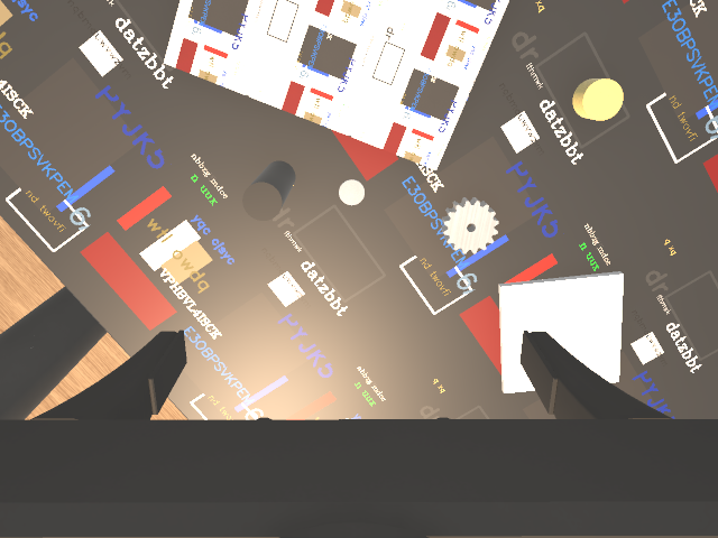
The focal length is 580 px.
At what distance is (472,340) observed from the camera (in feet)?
1.498

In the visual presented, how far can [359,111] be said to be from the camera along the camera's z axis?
1.278 feet

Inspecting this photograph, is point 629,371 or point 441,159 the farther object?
point 629,371

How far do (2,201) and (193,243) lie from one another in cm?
13.8

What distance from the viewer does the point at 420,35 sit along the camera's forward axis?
1.229 feet

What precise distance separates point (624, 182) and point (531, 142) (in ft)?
0.247

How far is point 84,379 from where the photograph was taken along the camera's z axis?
122.8 cm

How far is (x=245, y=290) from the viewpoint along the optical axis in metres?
0.441

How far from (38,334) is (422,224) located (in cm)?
51.5

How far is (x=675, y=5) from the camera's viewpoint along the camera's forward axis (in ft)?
1.248

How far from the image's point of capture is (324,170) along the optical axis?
1.354 ft

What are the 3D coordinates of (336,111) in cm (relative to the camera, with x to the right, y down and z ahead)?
(-1.5, -10.6, 38.9)

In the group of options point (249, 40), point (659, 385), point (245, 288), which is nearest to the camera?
point (249, 40)

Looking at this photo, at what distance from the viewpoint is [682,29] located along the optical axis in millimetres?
385

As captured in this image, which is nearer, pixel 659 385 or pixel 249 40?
pixel 249 40

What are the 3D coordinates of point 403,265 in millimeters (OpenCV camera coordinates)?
(33, -3, 436)

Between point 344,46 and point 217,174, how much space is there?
125 millimetres
